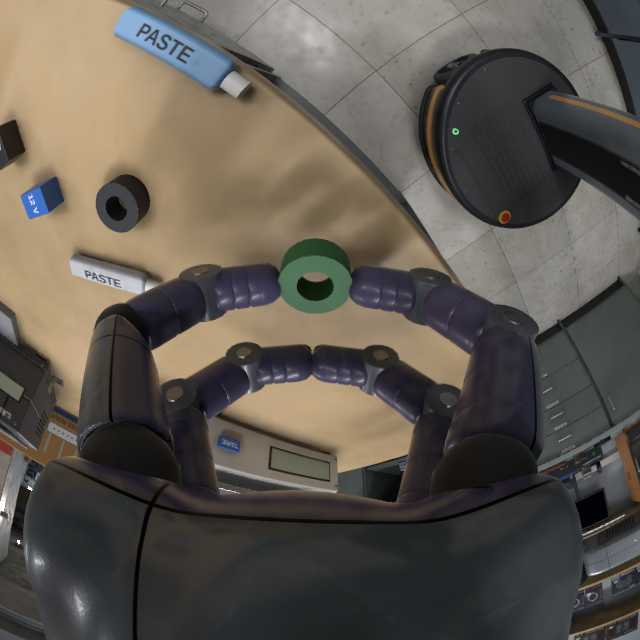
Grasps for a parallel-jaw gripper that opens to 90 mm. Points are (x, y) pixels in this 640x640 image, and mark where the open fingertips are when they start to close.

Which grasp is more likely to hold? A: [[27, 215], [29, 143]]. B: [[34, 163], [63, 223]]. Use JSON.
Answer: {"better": "B", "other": "slips"}

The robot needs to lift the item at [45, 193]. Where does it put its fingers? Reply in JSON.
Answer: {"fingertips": [[37, 167], [56, 221]]}

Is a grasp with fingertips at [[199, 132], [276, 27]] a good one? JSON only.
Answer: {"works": true}

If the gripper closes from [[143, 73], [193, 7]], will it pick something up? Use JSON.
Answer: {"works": true}

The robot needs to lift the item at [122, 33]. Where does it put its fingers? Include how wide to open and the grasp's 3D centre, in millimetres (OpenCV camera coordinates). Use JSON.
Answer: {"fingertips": [[160, 85], [212, 15]], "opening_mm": 42, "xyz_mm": [-61, -121, 73]}

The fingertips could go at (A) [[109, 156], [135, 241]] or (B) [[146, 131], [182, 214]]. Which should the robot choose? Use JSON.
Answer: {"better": "A", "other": "misses"}

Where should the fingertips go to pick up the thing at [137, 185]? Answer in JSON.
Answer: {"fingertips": [[103, 165], [150, 234]]}

